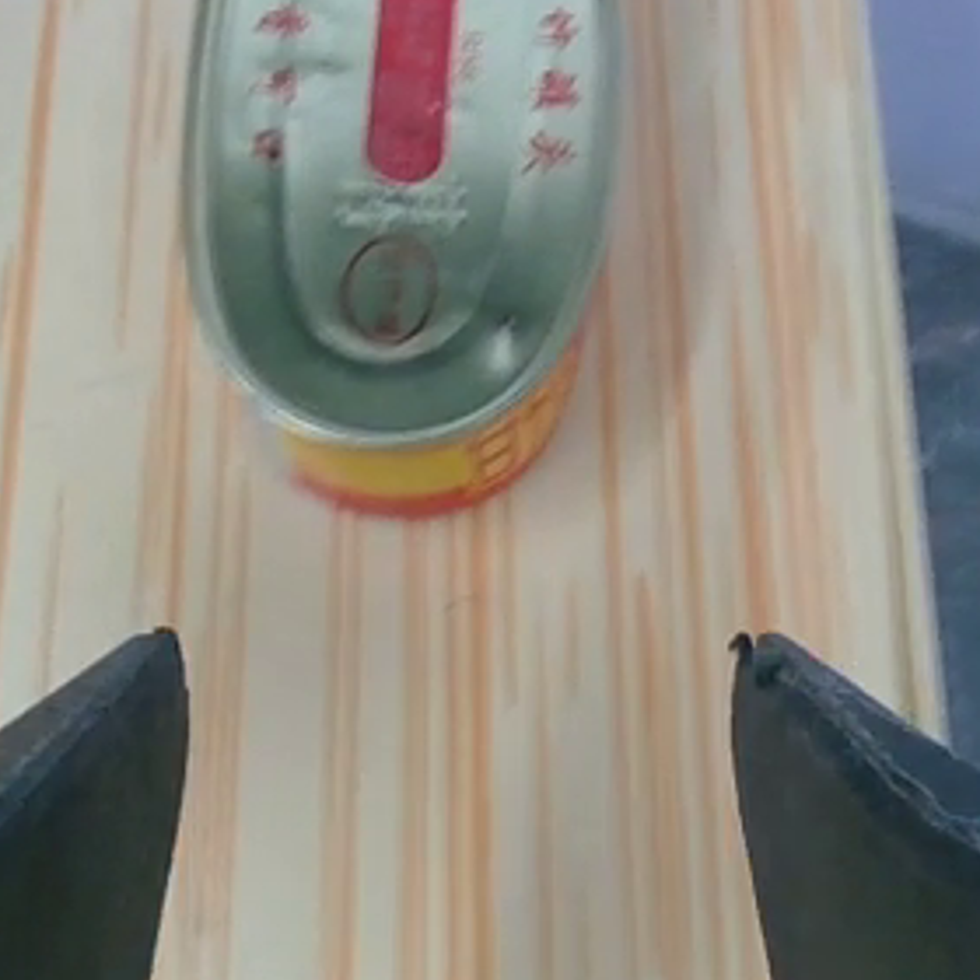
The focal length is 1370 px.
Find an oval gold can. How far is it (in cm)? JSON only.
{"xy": [407, 40], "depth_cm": 23.0}
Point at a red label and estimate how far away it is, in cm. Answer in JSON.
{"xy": [407, 127], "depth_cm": 22.4}
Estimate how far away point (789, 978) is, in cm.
11.3
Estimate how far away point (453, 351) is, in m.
0.214
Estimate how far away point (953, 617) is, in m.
0.545
